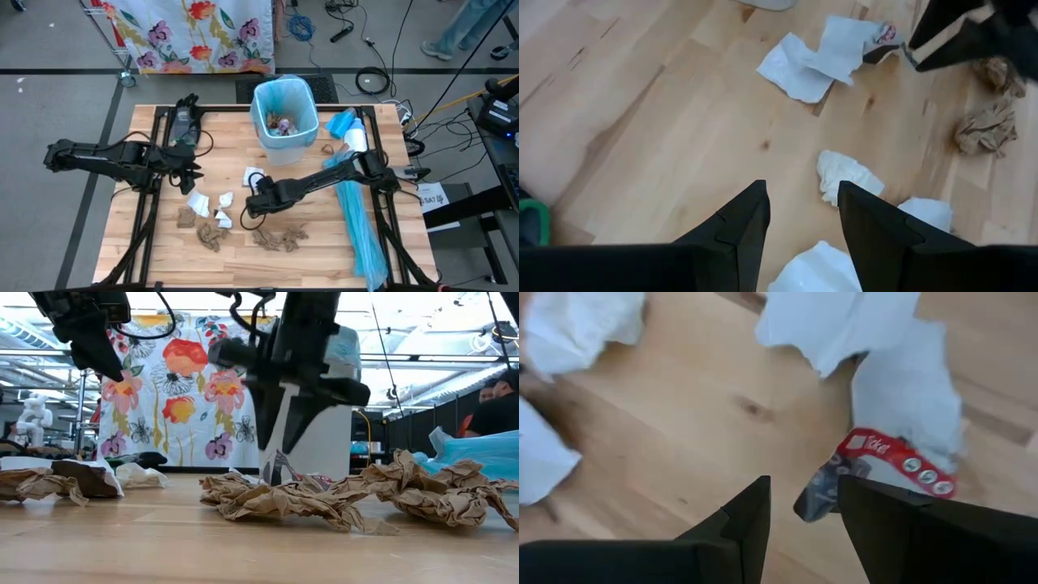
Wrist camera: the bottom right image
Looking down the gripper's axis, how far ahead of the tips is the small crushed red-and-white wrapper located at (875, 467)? 26 mm.
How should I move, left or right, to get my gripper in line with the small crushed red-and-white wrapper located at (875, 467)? Right.
